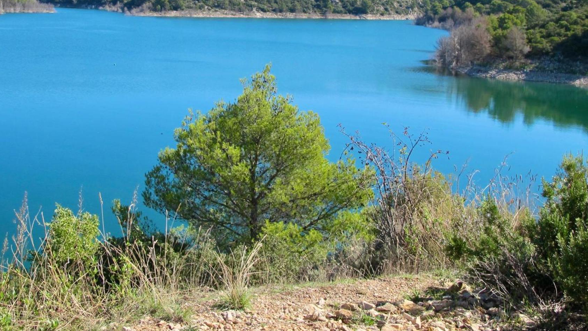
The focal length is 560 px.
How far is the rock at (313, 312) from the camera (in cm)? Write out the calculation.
Edge pixels: (303, 317), (326, 317)
Actual size ~ 13.4 cm
Size in the image = 326 - 303 = 23 px
Distance = focal length * actual size / size in the image = 560 * 13.4 / 23 = 326.3 cm
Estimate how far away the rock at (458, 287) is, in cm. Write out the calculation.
Edge pixels: (447, 290), (472, 289)
Actual size ~ 16.1 cm
Size in the image = sqrt((472 - 447)**2 + (290 - 289)**2) = 25 px
Distance = focal length * actual size / size in the image = 560 * 16.1 / 25 = 360.6 cm
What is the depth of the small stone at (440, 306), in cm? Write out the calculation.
Edge pixels: (430, 306), (453, 303)
Actual size ~ 13.8 cm
Size in the image = sqrt((453 - 430)**2 + (306 - 303)**2) = 23 px
Distance = focal length * actual size / size in the image = 560 * 13.8 / 23 = 336.0 cm
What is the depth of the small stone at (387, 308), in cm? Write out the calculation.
Edge pixels: (375, 308), (396, 308)
Actual size ~ 12.6 cm
Size in the image = 396 - 375 = 21 px
Distance = focal length * actual size / size in the image = 560 * 12.6 / 21 = 336.0 cm
